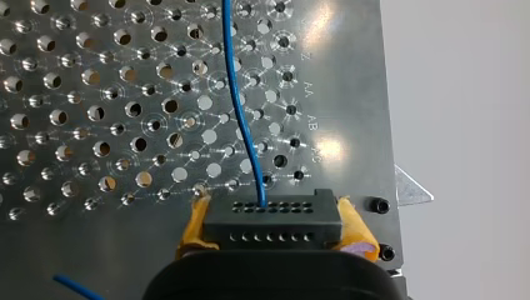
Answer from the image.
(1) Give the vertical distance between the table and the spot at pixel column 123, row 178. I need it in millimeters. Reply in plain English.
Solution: Measured up from the table, the spot at pixel column 123, row 178 is at 15 mm.
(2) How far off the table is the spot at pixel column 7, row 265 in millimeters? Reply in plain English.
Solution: Relative to the table, the height of the spot at pixel column 7, row 265 is 17 mm.
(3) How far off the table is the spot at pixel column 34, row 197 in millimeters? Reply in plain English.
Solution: Relative to the table, the height of the spot at pixel column 34, row 197 is 16 mm.
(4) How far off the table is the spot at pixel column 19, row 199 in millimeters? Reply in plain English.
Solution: Relative to the table, the height of the spot at pixel column 19, row 199 is 16 mm.
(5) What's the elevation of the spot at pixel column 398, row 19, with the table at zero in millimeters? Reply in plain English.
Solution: Measured up from the table, the spot at pixel column 398, row 19 is at 0 mm.
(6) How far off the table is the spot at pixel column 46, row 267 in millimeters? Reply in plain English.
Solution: Relative to the table, the height of the spot at pixel column 46, row 267 is 17 mm.
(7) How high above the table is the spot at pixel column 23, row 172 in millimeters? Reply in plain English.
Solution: The spot at pixel column 23, row 172 is 15 mm above the table.
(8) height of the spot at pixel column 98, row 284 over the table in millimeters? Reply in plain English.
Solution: The spot at pixel column 98, row 284 is 18 mm above the table.
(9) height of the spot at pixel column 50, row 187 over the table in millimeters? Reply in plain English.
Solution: Relative to the table, the height of the spot at pixel column 50, row 187 is 15 mm.
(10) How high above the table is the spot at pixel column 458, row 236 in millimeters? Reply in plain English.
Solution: Relative to the table, the height of the spot at pixel column 458, row 236 is 0 mm.
